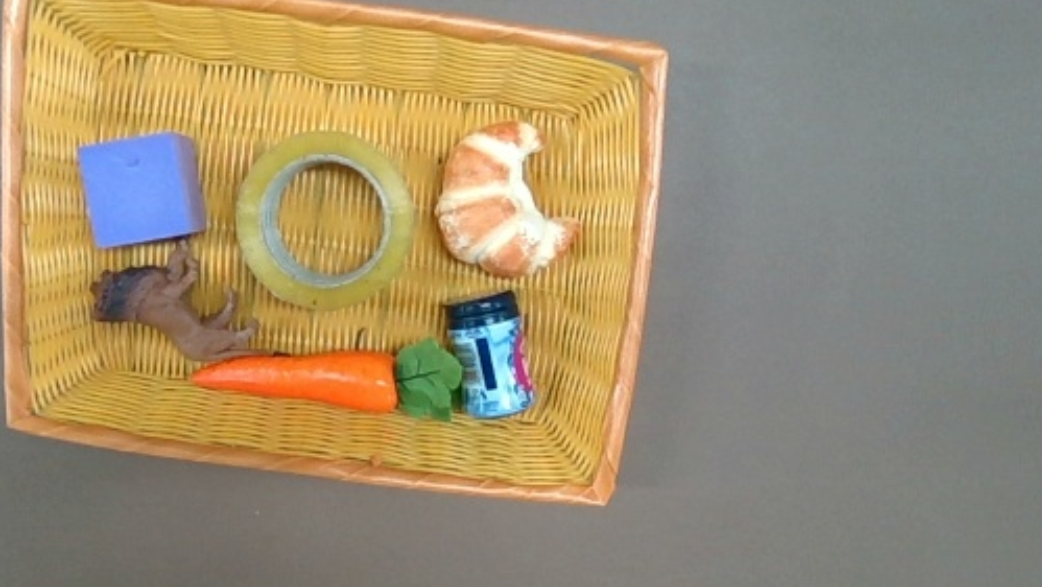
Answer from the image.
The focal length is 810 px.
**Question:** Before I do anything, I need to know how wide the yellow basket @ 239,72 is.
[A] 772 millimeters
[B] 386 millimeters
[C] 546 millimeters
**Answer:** B

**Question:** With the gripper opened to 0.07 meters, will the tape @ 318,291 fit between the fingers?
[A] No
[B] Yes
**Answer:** A

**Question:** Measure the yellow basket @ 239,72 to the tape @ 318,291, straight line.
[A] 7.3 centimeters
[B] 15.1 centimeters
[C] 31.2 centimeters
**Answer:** B

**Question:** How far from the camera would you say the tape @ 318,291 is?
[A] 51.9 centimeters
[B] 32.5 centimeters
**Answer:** A

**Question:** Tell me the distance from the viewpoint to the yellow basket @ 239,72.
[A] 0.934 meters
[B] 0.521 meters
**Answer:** B

